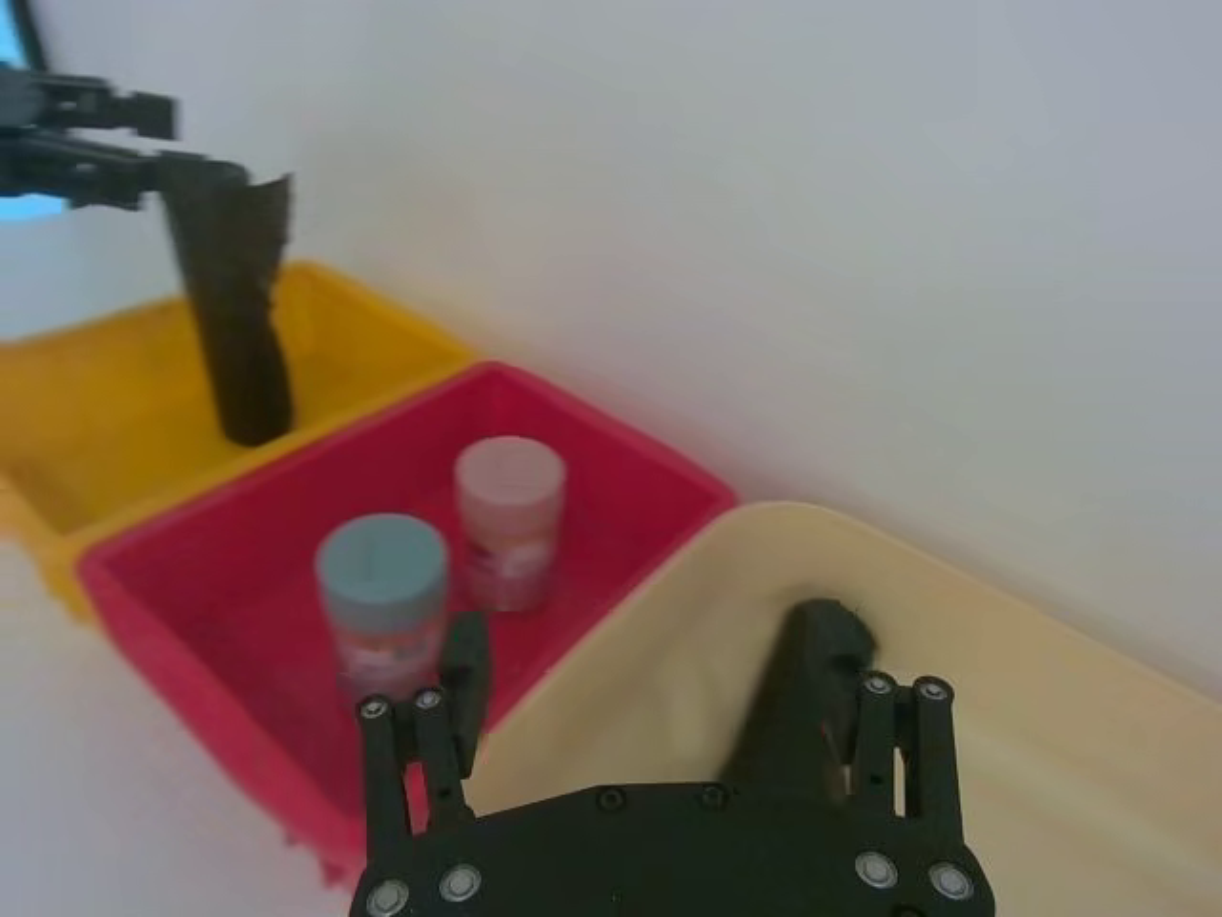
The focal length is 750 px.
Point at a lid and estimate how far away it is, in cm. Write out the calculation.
Pixel: (379, 568)
Edges: (317, 573), (445, 573)
Apparent size = 445 - 317 = 128 px
Actual size ≈ 4.8 cm
Depth = focal length · actual size / apparent size = 750 · 4.8 / 128 = 28.1 cm
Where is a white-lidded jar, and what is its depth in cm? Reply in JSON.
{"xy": [506, 476], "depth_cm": 34.4}
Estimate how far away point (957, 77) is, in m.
0.282
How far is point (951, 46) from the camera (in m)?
0.279
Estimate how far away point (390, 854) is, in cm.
10.3
